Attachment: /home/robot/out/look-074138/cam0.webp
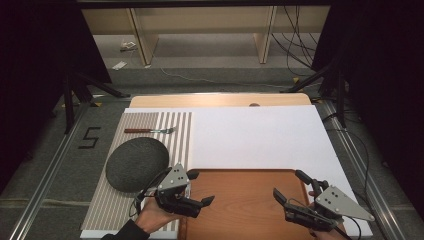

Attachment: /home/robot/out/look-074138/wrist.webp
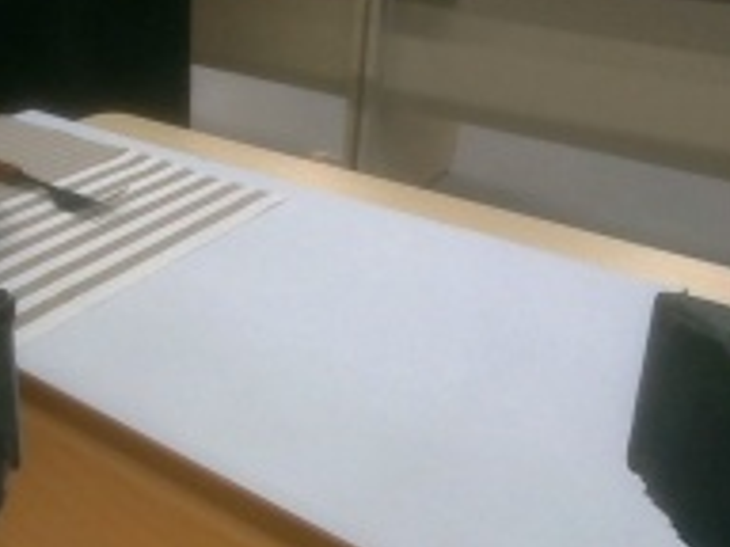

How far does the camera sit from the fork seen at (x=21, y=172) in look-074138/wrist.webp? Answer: 21.8 inches
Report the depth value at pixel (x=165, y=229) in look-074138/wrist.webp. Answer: 19.9 inches
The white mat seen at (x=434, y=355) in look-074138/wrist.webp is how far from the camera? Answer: 15.9 inches
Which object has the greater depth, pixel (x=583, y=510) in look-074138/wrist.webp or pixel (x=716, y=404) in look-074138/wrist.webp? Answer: pixel (x=583, y=510) in look-074138/wrist.webp
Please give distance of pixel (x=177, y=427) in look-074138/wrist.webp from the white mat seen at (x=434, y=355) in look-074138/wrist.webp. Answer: 5.2 inches
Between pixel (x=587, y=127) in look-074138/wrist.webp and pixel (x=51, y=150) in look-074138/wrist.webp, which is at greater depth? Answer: pixel (x=587, y=127) in look-074138/wrist.webp
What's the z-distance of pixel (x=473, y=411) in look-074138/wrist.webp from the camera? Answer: 14.5 inches
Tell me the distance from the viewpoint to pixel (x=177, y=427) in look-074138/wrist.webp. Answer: 13.3 inches
